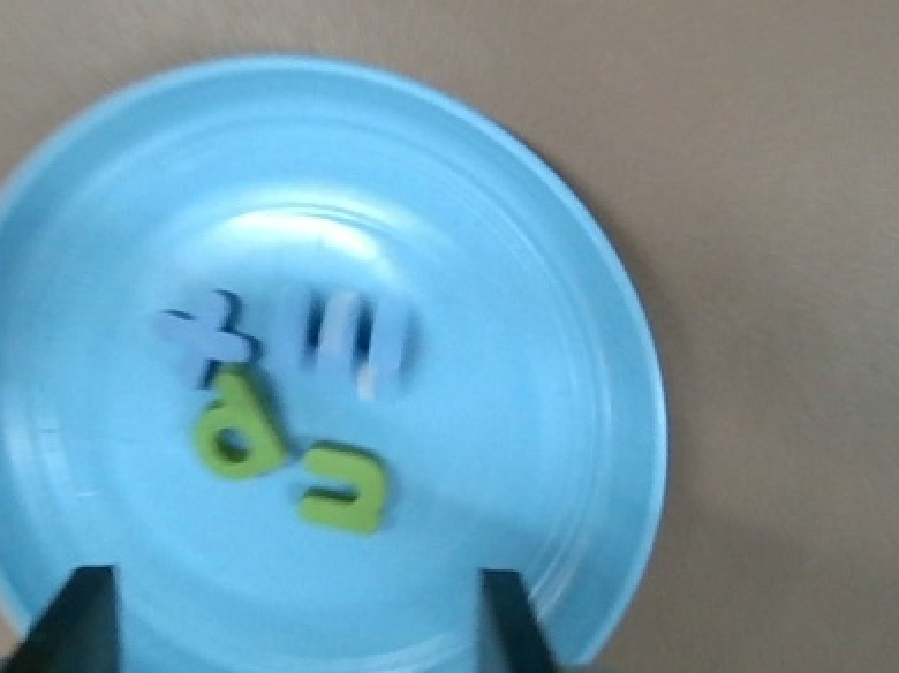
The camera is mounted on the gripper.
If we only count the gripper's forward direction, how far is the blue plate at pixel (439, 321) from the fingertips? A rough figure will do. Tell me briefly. Around 9 centimetres forward.
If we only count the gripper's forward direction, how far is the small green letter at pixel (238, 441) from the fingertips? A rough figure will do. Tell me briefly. Around 10 centimetres forward.
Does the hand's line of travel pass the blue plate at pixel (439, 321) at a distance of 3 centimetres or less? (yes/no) no
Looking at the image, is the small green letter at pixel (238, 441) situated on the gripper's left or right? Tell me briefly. Left.
